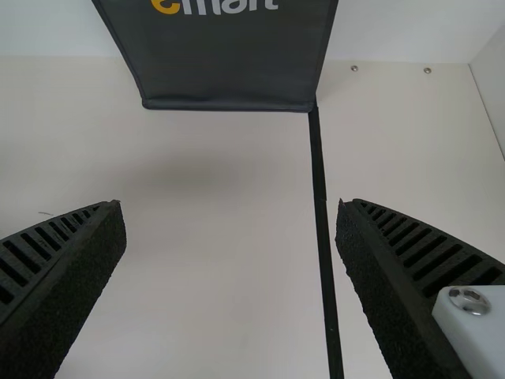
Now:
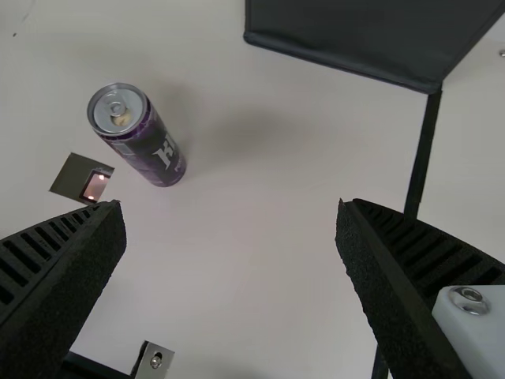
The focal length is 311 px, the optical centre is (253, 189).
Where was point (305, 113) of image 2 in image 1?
[212, 154]
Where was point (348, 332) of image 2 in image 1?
[297, 330]
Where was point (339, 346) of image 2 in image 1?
[293, 345]
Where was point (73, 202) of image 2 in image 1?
hidden
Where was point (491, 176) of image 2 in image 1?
[374, 162]
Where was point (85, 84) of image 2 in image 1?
[2, 182]
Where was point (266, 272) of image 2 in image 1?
[212, 301]
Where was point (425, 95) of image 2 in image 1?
[306, 114]
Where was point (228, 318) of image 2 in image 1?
[187, 355]
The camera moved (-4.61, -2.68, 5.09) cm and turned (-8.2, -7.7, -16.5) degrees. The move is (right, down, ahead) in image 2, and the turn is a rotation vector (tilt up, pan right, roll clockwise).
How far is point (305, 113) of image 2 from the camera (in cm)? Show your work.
Same point in image 1: (212, 154)
Lens distortion: small
With the camera's turn undone = (212, 154) rotated by (8.2, 7.7, 16.5) degrees = (271, 104)
Parallax in x = 271 - 305 = -34 px
Pixels from centre = 271 - 253 = 18 px
Depth = (focal length * move right - pixels from centre * move ahead) / parallax = (311 * (-4.61) - 18 * 5.09) / (-34) = (-1433.71 - 91.62) / (-34) = -1525.33 / (-34) = 44.9 cm
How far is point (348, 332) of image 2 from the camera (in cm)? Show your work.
Same point in image 1: (297, 330)
Lens distortion: small
With the camera's turn undone = (297, 330) rotated by (8.2, 7.7, 16.5) degrees = (302, 294)
Parallax in x = 302 - 348 = -46 px
Pixels from centre = 302 - 253 = 49 px
Depth = (focal length * move right - pixels from centre * move ahead) / parallax = (311 * (-4.61) - 49 * 5.09) / (-46) = (-1433.71 - 249.41) / (-46) = -1683.12 / (-46) = 36.6 cm
